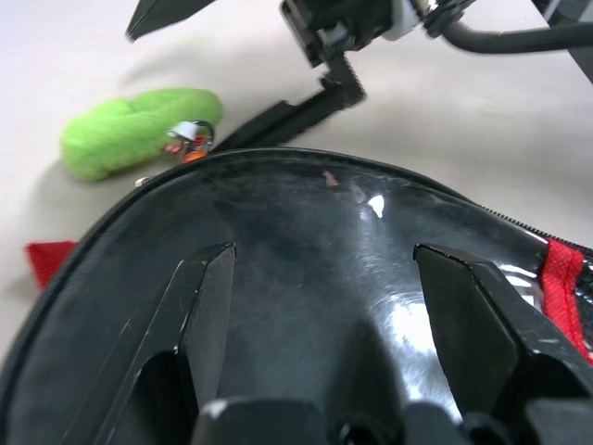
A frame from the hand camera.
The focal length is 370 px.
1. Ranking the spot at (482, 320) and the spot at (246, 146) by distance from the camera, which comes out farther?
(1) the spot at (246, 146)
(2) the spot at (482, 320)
(1)
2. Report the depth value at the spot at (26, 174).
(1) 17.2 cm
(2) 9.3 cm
(1)
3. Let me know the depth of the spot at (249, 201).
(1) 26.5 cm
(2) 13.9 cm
(2)
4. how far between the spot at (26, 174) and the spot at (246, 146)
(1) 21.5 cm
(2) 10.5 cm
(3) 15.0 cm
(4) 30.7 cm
(2)
